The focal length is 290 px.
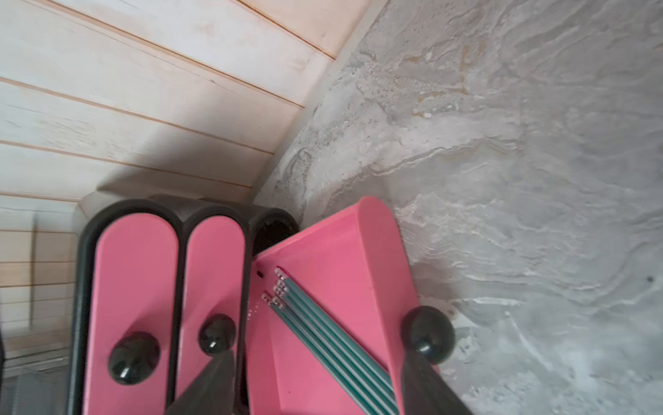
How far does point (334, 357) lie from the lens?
251 mm

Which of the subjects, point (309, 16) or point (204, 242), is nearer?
point (204, 242)

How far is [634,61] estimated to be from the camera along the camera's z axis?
0.141 meters

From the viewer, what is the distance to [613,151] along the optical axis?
144mm

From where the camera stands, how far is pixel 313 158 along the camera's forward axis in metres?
0.307

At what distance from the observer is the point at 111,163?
31.6cm

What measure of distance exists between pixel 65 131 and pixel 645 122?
1.416ft

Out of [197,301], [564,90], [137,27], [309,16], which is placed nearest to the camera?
[564,90]

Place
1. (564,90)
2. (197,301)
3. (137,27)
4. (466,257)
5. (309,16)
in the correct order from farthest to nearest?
(309,16) → (137,27) → (197,301) → (466,257) → (564,90)

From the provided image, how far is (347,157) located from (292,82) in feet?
0.372

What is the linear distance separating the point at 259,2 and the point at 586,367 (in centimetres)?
32.3

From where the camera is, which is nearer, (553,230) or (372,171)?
(553,230)

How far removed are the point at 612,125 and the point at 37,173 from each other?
0.476 metres

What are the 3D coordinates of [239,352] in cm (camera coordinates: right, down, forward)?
(-7.7, 11.3, 23.8)

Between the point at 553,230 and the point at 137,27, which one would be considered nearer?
the point at 553,230

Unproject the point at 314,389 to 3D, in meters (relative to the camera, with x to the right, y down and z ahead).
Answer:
(-0.016, 0.153, 0.261)

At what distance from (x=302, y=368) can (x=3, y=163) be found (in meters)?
0.353

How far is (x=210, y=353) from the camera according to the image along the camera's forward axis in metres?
0.216

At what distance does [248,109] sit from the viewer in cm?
32.5

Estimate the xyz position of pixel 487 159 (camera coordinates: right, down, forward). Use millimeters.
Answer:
(97, -28, 184)

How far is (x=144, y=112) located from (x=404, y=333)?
30.8 centimetres

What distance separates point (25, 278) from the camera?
404 millimetres

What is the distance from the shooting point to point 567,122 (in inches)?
6.19
